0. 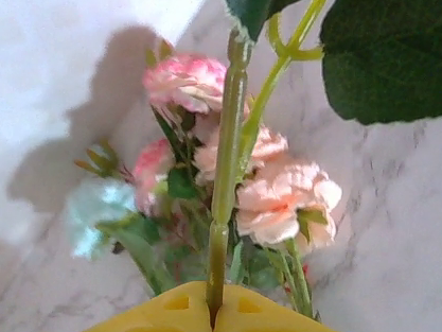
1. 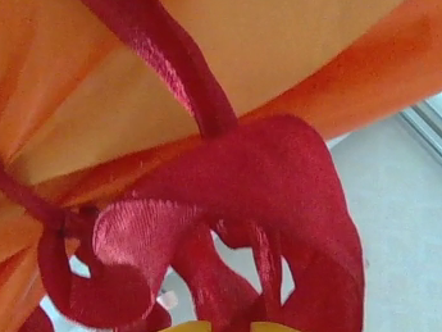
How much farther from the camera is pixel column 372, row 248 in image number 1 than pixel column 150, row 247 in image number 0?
340 millimetres
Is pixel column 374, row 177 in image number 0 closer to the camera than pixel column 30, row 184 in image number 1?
no
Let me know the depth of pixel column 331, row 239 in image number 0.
about 298 millimetres
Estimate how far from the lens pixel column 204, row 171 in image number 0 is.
about 310 millimetres
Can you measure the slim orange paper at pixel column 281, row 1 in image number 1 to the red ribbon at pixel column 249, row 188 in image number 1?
about 36 millimetres
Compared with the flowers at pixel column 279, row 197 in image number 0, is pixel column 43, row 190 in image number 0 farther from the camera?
yes
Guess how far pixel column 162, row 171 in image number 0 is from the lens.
about 327 millimetres
